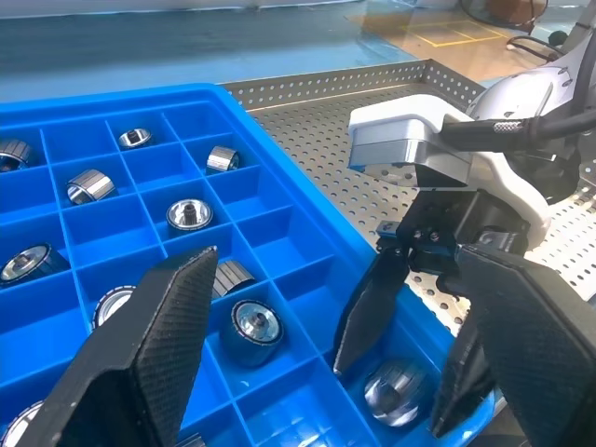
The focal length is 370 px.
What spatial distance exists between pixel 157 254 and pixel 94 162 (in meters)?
0.114

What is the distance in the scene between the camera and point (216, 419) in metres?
0.178

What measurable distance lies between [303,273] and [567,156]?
16.5 centimetres

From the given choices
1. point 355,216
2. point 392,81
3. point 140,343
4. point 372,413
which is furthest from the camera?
point 392,81

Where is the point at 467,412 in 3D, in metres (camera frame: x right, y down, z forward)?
(0.067, 0.075, 0.143)

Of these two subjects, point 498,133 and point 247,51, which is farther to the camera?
point 247,51

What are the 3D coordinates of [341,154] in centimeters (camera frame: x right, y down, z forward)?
(5.1, -8.3, 42.8)

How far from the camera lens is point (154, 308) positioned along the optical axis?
0.226ft

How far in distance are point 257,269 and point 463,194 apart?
0.446 feet

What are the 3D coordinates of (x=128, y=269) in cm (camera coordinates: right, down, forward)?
(-10.9, 2.9, 23.5)

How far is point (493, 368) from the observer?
0.278ft

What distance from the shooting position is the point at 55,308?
225 millimetres

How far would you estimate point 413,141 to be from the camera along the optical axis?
0.468ft

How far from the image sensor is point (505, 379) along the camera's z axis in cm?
8.0

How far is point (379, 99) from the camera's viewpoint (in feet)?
1.819

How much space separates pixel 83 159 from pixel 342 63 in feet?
1.570

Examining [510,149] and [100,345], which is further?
[510,149]

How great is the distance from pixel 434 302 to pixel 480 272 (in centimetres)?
20.7

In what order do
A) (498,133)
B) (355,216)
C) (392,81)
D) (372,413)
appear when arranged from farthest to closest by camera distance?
1. (392,81)
2. (355,216)
3. (372,413)
4. (498,133)

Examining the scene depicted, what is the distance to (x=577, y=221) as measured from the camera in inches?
15.76

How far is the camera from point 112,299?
21.3 cm

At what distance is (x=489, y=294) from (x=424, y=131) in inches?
3.08

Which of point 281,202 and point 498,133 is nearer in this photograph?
point 498,133
